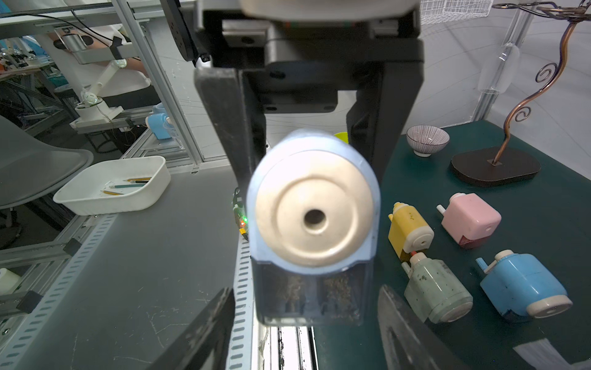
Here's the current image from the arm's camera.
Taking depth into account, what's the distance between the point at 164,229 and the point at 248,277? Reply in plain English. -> ~262 mm
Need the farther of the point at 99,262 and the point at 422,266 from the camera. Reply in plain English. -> The point at 99,262, I'd say.
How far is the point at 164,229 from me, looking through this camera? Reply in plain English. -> About 505 mm from the camera.
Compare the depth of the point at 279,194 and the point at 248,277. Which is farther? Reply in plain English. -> It's the point at 248,277.
